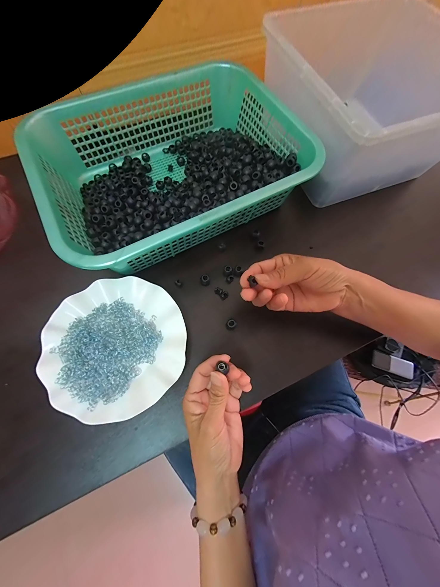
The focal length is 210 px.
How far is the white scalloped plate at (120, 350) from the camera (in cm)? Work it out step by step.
Edge pixels: (39, 357), (185, 356)
True size ≈ 20.4 cm
Apparent size = √((185 − 39)² + (357 − 356)²) = 146 px
Depth = focal length × true size / apparent size = 210 × 20.4 / 146 = 29.3 cm
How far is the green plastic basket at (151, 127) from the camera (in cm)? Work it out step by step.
Edge pixels: (44, 233), (319, 139)
True size ≈ 47.7 cm
Apparent size = √((319 − 44)² + (233 − 139)²) = 291 px
Depth = focal length × true size / apparent size = 210 × 47.7 / 291 = 34.4 cm
